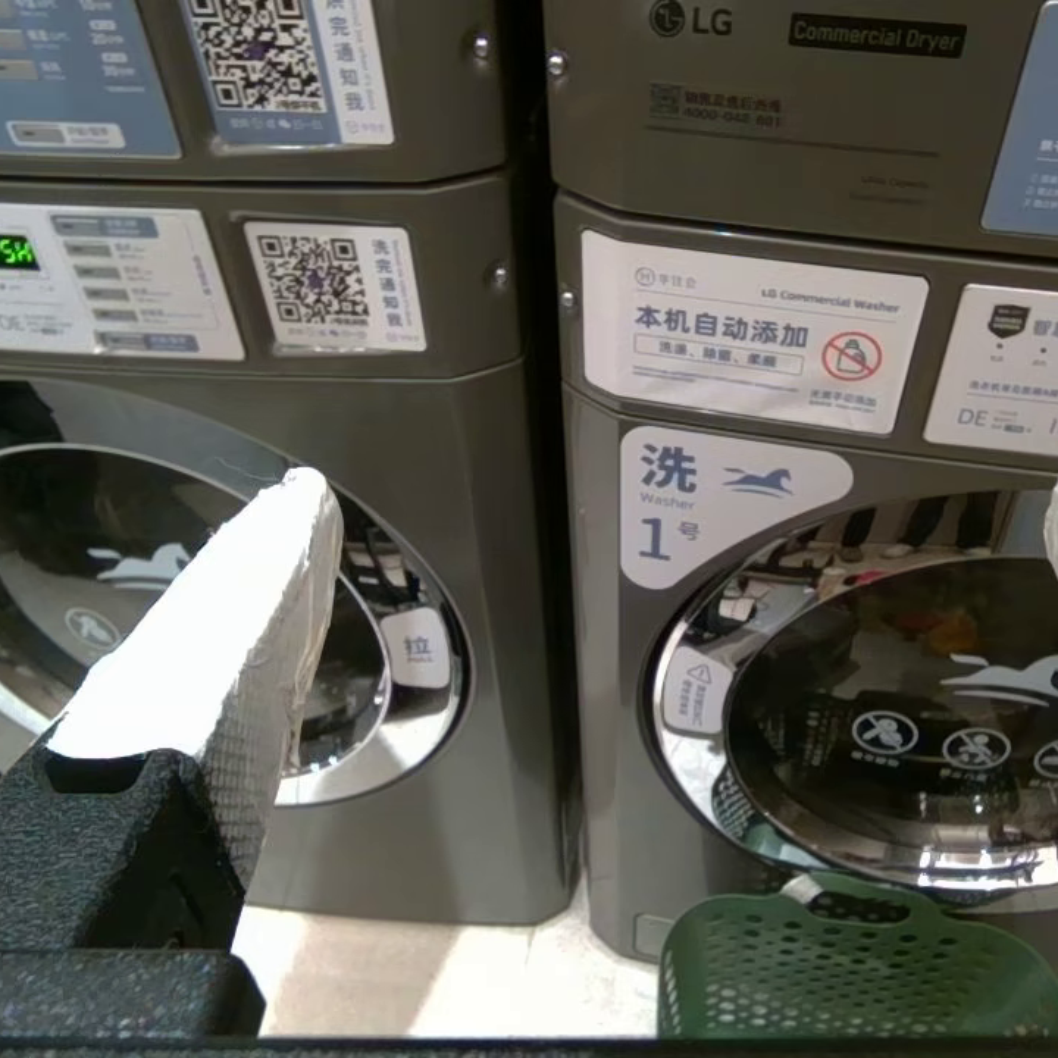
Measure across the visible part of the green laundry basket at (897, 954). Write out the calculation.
Physical size: about 35.9 cm
Endpoints: (661, 957), (1034, 953)
Apparent size = sqrt((1034 - 661)^2 + (957 - 953)^2) = 373 px
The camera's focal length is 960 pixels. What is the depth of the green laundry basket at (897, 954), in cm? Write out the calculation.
Distance from the camera = focal length * physical size / apparent size = 960 * 35.9 / 373 = 92.4 cm
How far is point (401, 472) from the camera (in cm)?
69.9
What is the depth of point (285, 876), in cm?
117.1
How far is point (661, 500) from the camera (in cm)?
65.5
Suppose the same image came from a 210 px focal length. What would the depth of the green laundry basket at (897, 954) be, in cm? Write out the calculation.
Distance from the camera = focal length * physical size / apparent size = 210 * 35.9 / 373 = 20.2 cm
